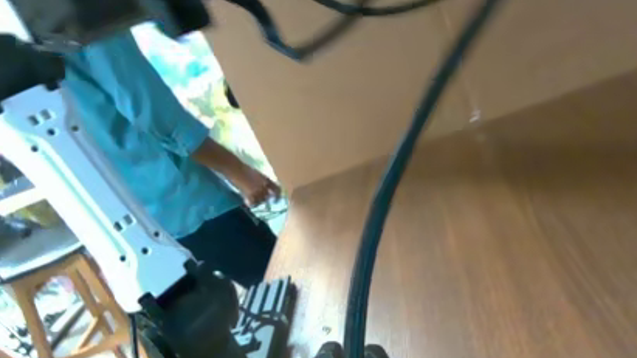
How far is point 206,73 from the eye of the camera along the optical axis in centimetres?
246.7

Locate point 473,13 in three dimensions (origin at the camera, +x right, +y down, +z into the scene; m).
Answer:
(0.266, -0.284, 0.845)

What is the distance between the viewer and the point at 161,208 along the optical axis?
3.764ft

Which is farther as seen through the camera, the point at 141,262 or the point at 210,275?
the point at 210,275

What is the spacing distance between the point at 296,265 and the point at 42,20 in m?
0.572

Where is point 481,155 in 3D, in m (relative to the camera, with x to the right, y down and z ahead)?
(0.269, -0.038, 0.814)

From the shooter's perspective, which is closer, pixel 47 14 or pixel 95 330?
pixel 47 14

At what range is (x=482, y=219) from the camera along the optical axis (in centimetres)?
64.7

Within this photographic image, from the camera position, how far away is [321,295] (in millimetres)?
651

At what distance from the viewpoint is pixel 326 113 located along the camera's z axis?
945mm

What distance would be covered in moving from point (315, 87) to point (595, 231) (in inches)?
21.61

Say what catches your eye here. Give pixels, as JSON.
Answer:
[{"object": "black cable", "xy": [386, 202]}]

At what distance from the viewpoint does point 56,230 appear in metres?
1.684

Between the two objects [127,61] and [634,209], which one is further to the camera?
[127,61]

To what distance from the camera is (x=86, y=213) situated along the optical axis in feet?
1.377

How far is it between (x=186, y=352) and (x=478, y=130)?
672mm

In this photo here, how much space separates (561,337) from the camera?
16.85 inches

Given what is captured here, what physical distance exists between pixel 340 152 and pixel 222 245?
1.361 feet
